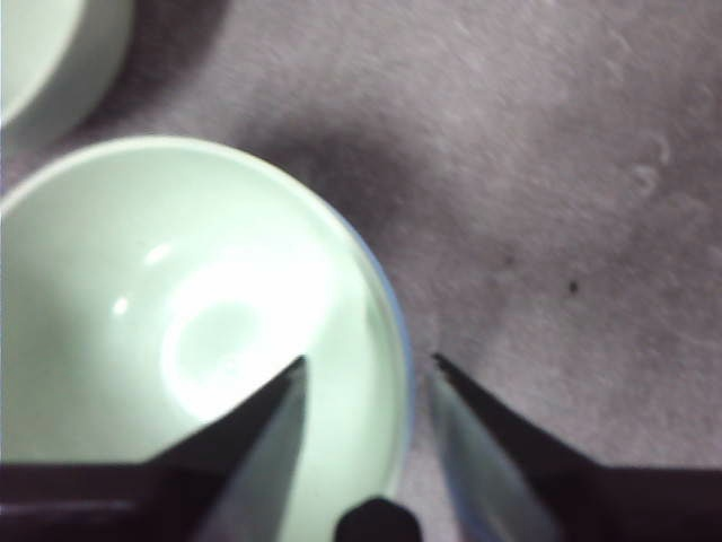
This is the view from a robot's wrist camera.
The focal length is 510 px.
Q1. Does the green bowl at pixel x=174, y=268 sit on the left-hand side of the gripper in this picture? (Y/N)
A1. Y

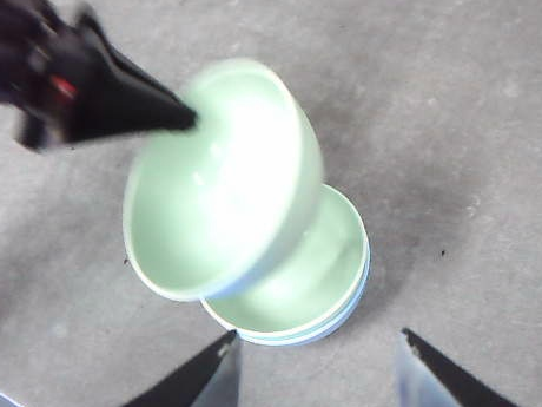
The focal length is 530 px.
Q2. Does the top green bowl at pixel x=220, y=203 sit on the left-hand side of the gripper in this picture? (Y/N)
A2. Y

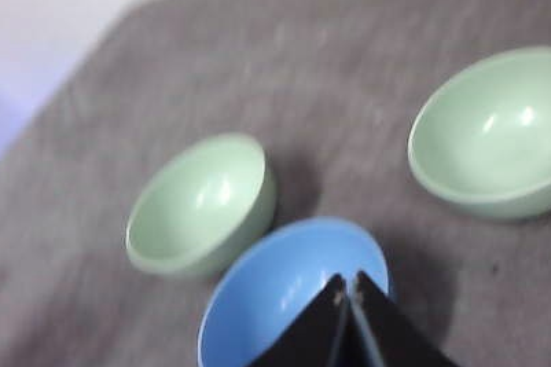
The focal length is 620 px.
Q3. Does the blue bowl at pixel x=271, y=285 sit on the left-hand side of the gripper in this picture? (Y/N)
A3. Y

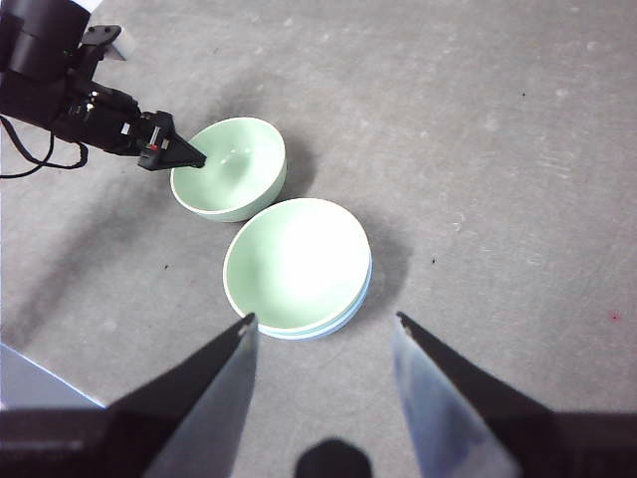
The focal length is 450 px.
Q4. Does the green bowl at pixel x=242, y=176 sit on the left-hand side of the gripper in this picture? (Y/N)
A4. Y

